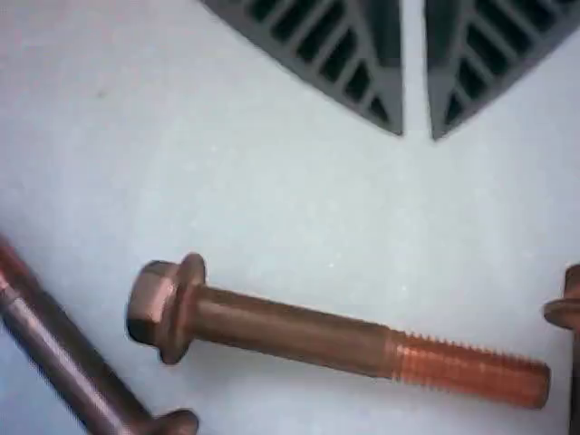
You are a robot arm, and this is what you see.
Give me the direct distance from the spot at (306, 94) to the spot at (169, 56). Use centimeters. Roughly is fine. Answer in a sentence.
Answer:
Measured point to point, the spot at (306, 94) and the spot at (169, 56) are 5 cm apart.
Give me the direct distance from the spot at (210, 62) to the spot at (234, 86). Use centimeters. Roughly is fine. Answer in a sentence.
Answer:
Measured point to point, the spot at (210, 62) and the spot at (234, 86) are 1 cm apart.
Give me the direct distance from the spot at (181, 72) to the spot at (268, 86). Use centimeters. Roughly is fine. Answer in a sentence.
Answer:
Measured point to point, the spot at (181, 72) and the spot at (268, 86) are 3 cm apart.
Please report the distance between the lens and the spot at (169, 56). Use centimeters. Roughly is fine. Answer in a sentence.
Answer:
In this image, the depth of the spot at (169, 56) is roughly 14 cm.
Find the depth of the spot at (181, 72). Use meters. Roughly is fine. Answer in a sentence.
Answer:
The estimated depth of the spot at (181, 72) from the camera is 0.14 m.
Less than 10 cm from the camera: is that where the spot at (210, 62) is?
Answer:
no
